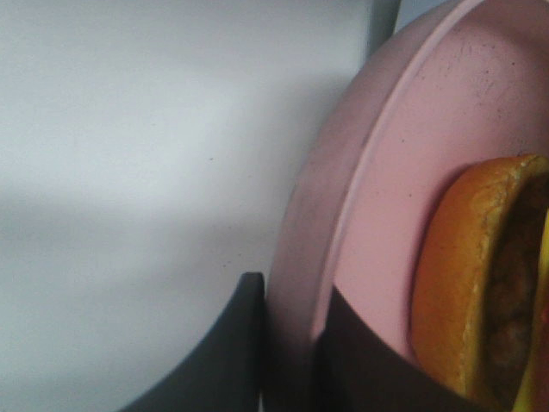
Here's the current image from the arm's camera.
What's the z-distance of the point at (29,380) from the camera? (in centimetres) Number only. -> 15.2
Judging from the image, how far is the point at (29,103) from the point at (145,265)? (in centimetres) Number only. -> 7.1
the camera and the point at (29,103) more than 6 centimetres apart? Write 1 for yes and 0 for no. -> 1
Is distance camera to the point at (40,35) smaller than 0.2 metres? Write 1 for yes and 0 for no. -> 1
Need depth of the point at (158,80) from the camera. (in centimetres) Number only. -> 16.5
